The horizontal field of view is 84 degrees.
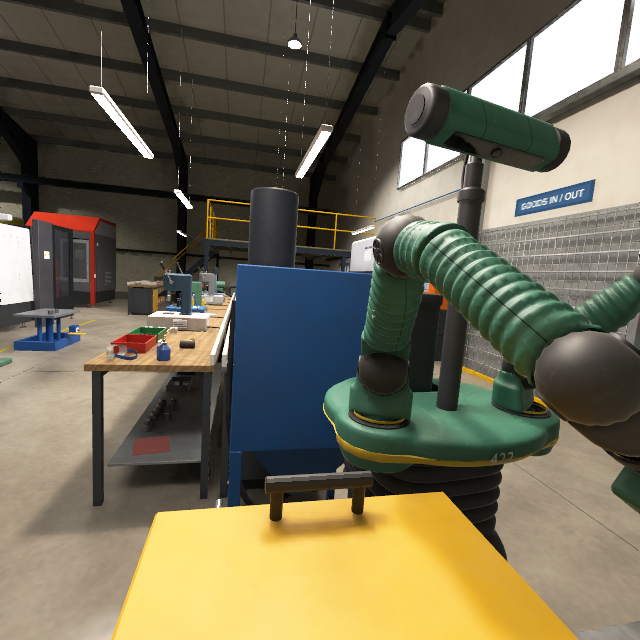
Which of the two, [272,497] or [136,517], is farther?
[136,517]

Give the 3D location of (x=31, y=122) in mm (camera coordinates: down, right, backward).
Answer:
(-6852, -10008, -12373)

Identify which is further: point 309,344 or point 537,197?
point 537,197

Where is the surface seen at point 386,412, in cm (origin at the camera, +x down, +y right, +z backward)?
(19.5, 14.1, -75.4)

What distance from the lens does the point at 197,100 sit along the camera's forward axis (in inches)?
430.53

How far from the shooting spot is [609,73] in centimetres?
394.5

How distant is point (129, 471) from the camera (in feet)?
8.132

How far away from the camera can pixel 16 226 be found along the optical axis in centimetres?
666.7

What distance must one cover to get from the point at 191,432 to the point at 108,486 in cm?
58.1

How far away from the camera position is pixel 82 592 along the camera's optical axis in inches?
61.00

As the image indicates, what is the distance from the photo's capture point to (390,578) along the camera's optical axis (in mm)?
294

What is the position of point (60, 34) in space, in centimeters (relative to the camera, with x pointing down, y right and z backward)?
(-692.2, -629.2, -864.8)

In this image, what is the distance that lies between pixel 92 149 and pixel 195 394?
48.319 ft

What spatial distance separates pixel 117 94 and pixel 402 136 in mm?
8650

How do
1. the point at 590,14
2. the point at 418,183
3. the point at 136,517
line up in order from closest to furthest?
the point at 136,517 → the point at 590,14 → the point at 418,183

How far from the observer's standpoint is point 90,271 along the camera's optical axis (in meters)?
10.922

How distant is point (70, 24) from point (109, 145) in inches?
227.00

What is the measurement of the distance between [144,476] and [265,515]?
2520 mm

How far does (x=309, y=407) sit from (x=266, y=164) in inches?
607.74

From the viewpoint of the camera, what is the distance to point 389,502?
0.396 meters

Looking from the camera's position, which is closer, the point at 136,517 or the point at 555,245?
the point at 136,517

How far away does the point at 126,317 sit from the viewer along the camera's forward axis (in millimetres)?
9625

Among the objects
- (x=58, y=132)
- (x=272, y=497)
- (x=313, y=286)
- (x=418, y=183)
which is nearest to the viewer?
(x=272, y=497)
